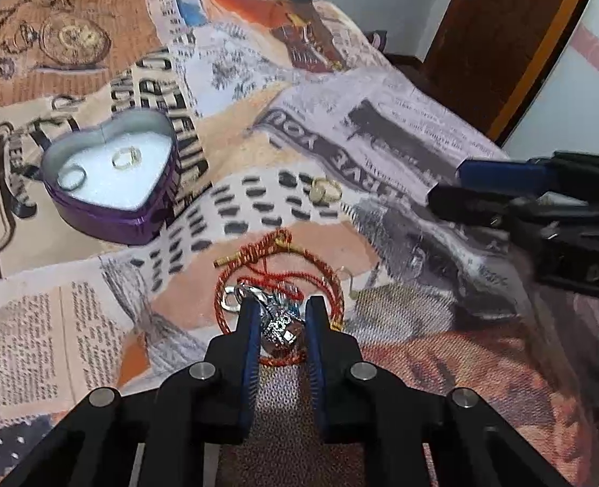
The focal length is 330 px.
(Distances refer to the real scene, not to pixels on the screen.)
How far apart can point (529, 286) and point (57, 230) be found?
30.4cm

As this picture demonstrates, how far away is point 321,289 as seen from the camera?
0.153 metres

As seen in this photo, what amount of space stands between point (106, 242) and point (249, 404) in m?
0.165

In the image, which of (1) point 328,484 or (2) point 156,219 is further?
(2) point 156,219

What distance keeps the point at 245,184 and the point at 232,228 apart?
33 mm

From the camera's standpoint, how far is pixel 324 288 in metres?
0.153

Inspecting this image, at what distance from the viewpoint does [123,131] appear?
210 mm

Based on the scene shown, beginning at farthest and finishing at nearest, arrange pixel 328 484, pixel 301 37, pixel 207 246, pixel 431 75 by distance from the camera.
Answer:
pixel 431 75 > pixel 301 37 > pixel 207 246 > pixel 328 484

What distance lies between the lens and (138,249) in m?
0.190

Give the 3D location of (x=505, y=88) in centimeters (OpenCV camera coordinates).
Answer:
(113.5, -81.6, 139.4)

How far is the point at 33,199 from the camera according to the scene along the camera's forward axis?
0.613 ft

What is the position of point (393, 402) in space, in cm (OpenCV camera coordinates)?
(2.2, 3.7, 6.9)

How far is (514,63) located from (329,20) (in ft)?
4.641

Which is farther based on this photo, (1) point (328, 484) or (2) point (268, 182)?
(2) point (268, 182)

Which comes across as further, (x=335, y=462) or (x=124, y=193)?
(x=124, y=193)

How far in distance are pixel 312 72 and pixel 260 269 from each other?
31.5 centimetres

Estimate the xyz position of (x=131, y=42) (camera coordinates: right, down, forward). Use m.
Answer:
(-0.279, -0.333, 0.425)

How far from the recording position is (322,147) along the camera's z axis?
22.2 cm

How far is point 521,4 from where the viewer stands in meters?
1.090

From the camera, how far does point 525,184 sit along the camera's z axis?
0.482ft

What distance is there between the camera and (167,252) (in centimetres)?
17.5

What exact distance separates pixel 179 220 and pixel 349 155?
0.408 ft

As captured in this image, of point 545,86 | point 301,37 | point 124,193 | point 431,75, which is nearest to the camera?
point 124,193
